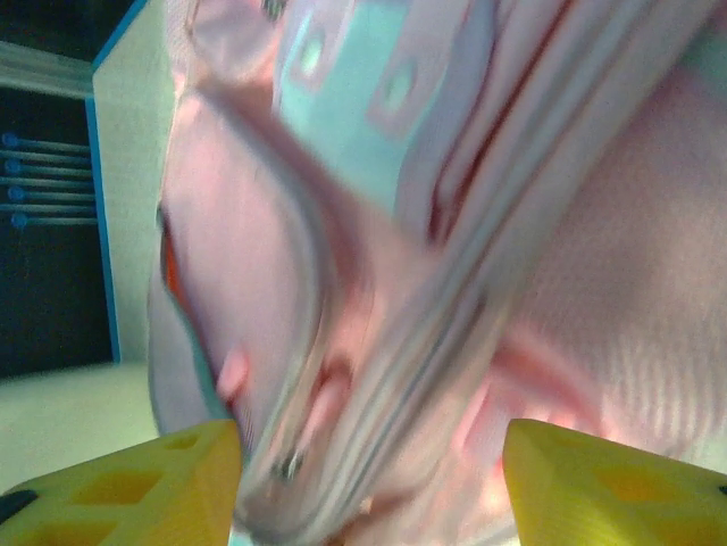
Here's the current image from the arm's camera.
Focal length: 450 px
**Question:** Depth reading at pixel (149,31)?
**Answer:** About 47.0 cm.

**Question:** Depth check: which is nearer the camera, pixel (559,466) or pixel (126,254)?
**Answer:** Pixel (559,466).

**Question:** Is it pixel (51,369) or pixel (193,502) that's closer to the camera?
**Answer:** Pixel (193,502).

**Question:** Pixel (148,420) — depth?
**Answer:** About 53.3 cm.

